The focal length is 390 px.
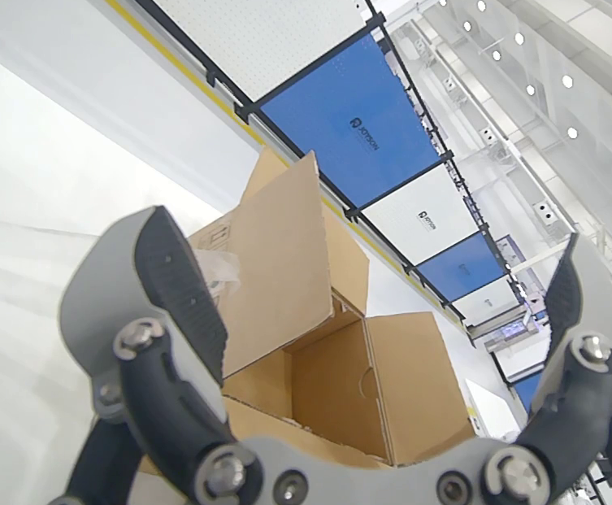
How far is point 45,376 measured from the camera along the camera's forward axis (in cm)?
39.3

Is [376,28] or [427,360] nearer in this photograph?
[427,360]

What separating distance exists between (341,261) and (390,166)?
2.884 m

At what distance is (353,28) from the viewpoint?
236.2 centimetres

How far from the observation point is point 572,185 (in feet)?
28.714

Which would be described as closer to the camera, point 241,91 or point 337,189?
point 241,91

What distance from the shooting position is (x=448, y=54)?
9848 mm

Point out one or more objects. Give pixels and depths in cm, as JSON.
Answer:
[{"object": "box", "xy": [332, 354], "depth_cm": 65.0}]

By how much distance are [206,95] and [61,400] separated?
2.326m

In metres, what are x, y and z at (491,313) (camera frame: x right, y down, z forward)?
(3.212, 1.086, 6.447)

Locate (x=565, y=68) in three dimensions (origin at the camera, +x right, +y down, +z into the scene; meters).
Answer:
(6.288, -4.491, 8.184)

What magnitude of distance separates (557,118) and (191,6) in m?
10.255

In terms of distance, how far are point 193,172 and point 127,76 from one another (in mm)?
522

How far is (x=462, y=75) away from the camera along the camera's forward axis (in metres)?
9.734

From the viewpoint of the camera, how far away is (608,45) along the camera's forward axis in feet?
22.951

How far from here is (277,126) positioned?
2.864 metres

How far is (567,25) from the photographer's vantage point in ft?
24.656

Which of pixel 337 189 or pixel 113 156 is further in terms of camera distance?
pixel 337 189
